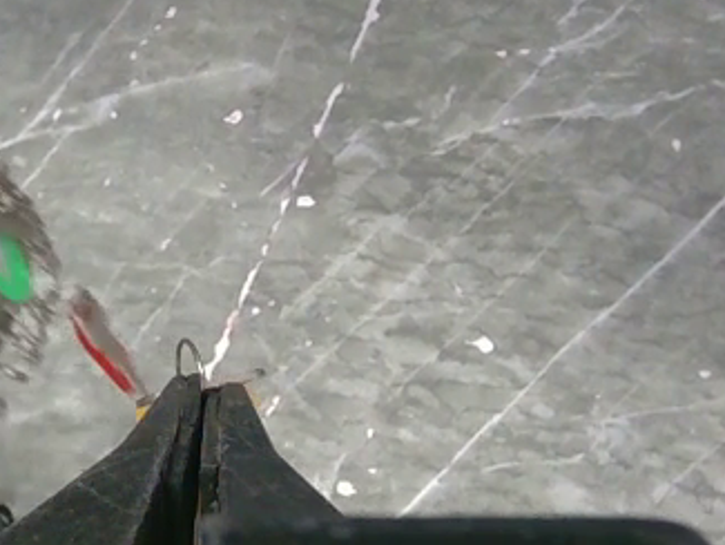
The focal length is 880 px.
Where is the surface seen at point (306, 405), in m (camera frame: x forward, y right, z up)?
(0.428, -0.028, -0.065)

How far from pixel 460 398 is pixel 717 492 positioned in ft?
0.39

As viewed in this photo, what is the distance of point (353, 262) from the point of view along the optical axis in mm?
439

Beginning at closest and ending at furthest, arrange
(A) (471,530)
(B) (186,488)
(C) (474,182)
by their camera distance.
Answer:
(A) (471,530), (B) (186,488), (C) (474,182)

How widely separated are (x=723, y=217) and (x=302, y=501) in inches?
15.19

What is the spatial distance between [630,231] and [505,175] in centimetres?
6.4

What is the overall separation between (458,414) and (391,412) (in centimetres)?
3.1

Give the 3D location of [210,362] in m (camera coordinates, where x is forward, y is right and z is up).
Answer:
(0.434, -0.076, -0.045)

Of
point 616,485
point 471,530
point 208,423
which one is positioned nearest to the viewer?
point 471,530

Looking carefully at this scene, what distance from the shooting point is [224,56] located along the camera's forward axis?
0.46m

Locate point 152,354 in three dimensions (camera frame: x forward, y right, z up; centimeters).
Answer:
(43.6, -10.6, -4.1)

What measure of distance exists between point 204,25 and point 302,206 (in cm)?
11.4

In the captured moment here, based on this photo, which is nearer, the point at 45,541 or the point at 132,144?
the point at 45,541

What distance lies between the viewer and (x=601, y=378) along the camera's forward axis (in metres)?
0.42

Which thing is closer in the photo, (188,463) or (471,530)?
(471,530)

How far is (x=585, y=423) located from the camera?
1.380 ft

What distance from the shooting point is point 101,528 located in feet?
0.27

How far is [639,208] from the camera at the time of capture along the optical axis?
0.44 meters

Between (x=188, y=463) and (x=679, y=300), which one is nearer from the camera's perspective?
(x=188, y=463)

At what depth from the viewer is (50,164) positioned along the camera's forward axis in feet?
1.50

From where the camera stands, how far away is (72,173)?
1.491 feet

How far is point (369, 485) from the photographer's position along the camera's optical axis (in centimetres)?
42.0

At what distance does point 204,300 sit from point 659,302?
0.712 feet
